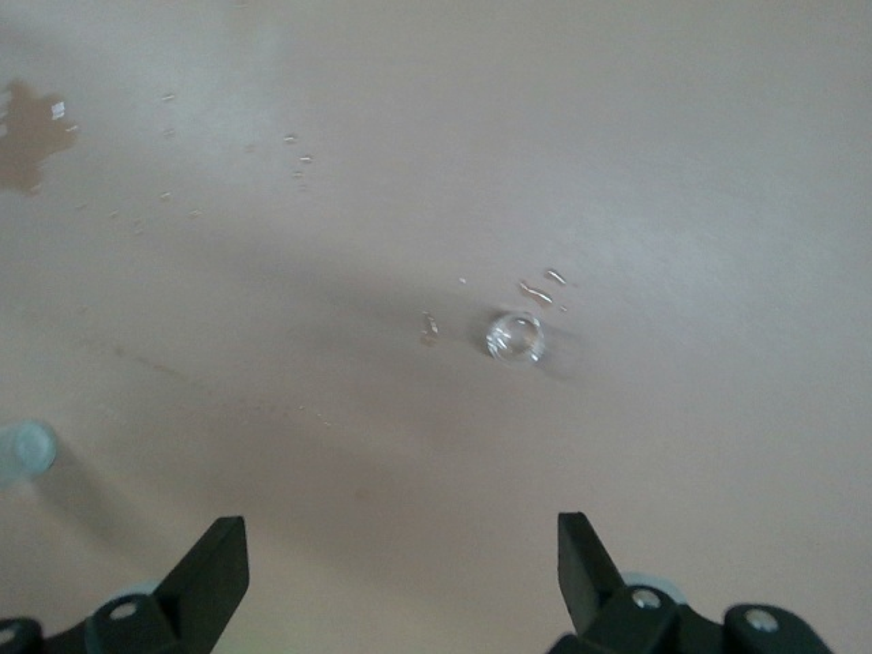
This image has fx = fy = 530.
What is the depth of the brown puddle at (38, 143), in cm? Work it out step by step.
Actual span ≈ 10.7 cm
Edge pixels: (38, 97), (38, 188)
Apparent span = 188 - 97 = 91 px
Depth = focal length * actual span / apparent span = 530 * 10.7 / 91 = 62.3 cm
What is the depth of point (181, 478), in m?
0.65
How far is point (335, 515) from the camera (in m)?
0.61
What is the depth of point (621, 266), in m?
0.52
